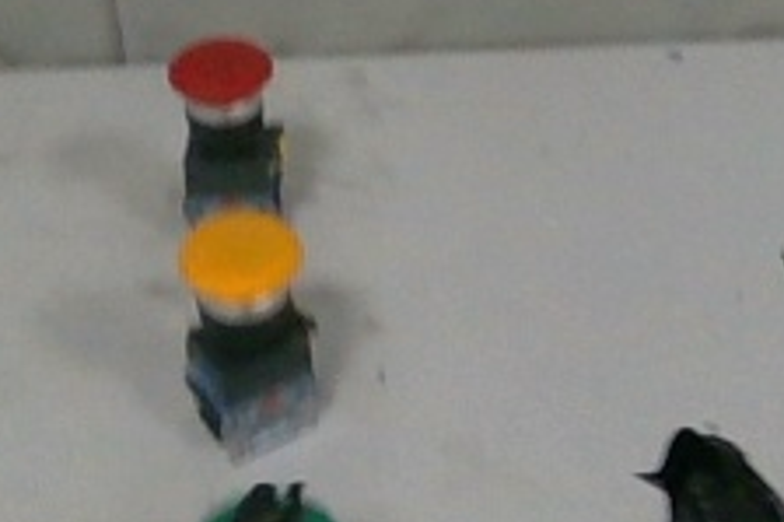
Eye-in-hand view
the yellow button seen at (246, 253), width
36 mm
Distance of the red-capped button seen at (222, 71) from the lens?
500 mm
Guess how far the yellow button seen at (246, 253) is from the lens.
422 mm
